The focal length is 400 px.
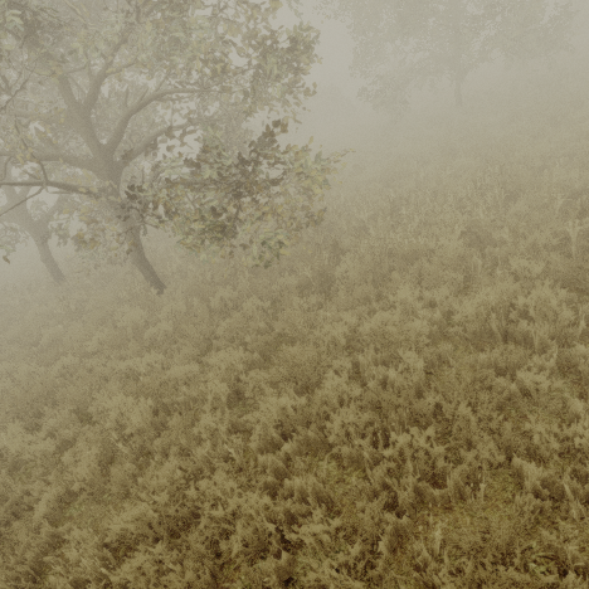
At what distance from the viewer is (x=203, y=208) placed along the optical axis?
8.21 m

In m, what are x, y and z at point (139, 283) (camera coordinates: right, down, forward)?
(-4.15, -0.26, 10.65)

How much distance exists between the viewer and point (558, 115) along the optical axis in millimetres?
12818

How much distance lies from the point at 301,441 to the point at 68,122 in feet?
27.9

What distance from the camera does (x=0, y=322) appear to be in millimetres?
12790

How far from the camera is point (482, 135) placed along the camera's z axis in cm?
1283

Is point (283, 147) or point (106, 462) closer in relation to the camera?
point (106, 462)

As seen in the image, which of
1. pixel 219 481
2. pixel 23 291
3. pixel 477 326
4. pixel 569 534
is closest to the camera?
pixel 569 534

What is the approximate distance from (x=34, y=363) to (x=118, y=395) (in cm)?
391

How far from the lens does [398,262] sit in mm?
7570

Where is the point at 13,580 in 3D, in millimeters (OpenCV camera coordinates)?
(-3025, 3083, 4072)

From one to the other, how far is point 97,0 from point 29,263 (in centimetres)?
1459

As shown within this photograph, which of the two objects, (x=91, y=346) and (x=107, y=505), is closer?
(x=107, y=505)

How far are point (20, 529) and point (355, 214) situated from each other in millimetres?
8813

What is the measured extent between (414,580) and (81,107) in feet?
33.1

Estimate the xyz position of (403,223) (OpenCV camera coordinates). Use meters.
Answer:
(2.42, -1.56, 9.17)

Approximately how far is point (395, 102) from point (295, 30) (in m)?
13.9

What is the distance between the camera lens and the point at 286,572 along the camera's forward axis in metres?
3.47

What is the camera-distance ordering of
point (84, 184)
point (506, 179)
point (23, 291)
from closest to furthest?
1. point (506, 179)
2. point (84, 184)
3. point (23, 291)

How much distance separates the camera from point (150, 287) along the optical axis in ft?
35.0

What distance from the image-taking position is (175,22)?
23.1 feet

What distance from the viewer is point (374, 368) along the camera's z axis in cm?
525

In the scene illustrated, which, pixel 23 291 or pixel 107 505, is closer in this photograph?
pixel 107 505
